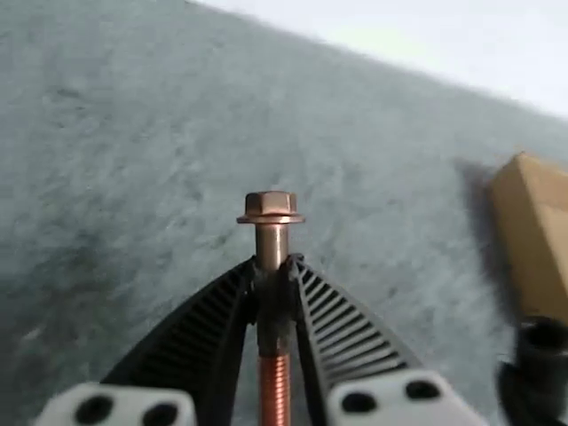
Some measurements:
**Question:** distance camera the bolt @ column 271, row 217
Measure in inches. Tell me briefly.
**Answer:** 4.5 in.

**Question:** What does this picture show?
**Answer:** A gripper with dark ribbed fingers holds a copper-coloured bolt upright above a blurry grey surface, with a brown box-like object at the right.

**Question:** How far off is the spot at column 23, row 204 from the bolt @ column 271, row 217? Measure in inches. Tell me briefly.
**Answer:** 6.6 in or so.

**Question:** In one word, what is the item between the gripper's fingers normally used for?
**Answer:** Fastening

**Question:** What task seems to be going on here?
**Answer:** The gripper seems to be picking up or moving a bolt.

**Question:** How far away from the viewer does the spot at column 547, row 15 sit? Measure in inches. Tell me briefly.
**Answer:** Somewhere near 15.9 in.

